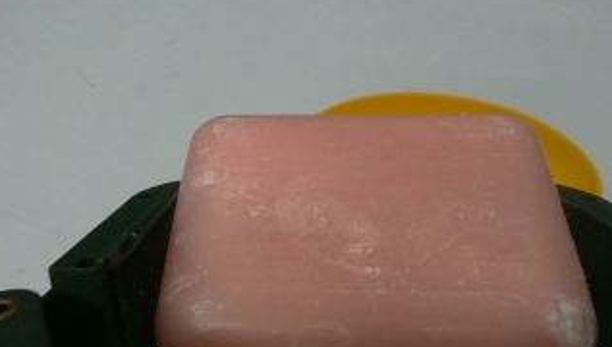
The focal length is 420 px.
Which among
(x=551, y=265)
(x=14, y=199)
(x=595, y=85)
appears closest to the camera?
(x=551, y=265)

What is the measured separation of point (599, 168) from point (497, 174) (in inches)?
7.50

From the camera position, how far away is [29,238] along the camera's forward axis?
0.262m

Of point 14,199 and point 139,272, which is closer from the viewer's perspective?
point 139,272

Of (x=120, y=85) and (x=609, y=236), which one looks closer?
(x=609, y=236)

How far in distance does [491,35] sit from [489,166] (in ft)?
0.832

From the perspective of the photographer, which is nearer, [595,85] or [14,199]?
[595,85]

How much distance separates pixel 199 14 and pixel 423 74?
7.90 inches

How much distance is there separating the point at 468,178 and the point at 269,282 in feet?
0.128

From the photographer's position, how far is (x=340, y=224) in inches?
2.79

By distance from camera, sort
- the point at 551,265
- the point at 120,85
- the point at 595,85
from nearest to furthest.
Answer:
the point at 551,265 → the point at 595,85 → the point at 120,85

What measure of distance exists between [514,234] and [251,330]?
0.045 m

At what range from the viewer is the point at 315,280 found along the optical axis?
6.6 cm

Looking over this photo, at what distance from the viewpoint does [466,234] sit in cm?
6.8

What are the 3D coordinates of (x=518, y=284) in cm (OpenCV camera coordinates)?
(3.3, 1.7, 6.3)

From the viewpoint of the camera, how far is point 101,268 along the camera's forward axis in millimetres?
64

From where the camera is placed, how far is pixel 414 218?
7.0 cm

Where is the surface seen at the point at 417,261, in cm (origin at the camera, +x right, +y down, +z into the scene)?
(1.8, 1.4, 6.7)

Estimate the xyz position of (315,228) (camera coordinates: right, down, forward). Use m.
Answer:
(0.002, 0.009, 0.071)

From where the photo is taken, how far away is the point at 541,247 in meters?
0.066

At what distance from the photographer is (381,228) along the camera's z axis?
70 mm

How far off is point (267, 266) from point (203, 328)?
0.013m

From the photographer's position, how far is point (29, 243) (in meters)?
0.259
